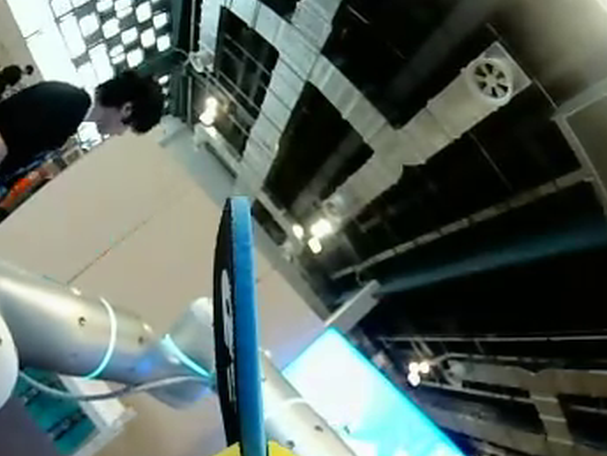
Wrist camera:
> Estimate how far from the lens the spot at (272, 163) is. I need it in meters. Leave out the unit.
7.53
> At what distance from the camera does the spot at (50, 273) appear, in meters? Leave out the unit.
1.95
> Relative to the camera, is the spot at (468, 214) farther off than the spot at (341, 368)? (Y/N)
Y
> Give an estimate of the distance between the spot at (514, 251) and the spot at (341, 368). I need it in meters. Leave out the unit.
3.71
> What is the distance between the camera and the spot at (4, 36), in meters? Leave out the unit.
4.06
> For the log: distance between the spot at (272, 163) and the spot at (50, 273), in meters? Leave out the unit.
5.86
